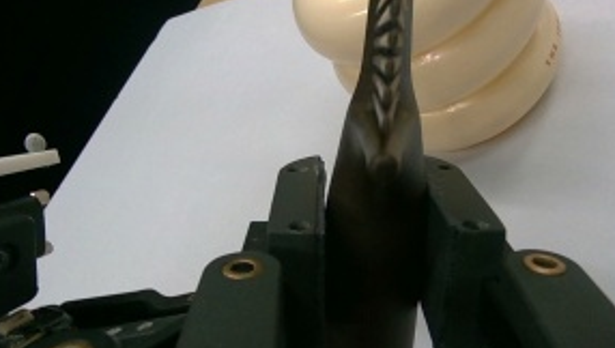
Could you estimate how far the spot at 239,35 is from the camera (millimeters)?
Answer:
461 mm
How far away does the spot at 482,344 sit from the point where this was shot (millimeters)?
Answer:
78 mm
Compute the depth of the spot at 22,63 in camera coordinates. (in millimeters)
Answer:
982 mm
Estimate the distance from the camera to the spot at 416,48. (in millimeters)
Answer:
185 mm
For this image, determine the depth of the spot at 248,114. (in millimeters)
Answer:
376 mm
